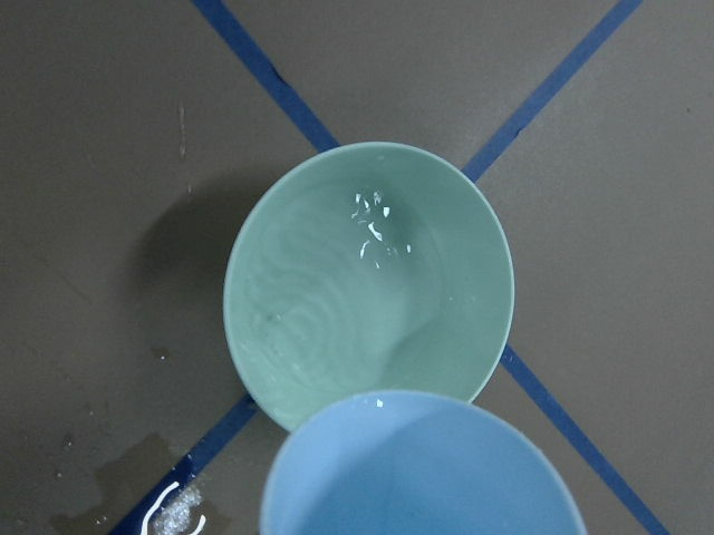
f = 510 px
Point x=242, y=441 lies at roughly 22.8 cm from the camera.
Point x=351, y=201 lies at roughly 23.0 cm from the camera.
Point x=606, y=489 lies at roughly 30.0 cm from the camera.
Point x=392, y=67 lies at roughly 24.0 cm from the camera.
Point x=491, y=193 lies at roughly 26.3 cm from the camera.
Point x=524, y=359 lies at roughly 27.6 cm from the camera.
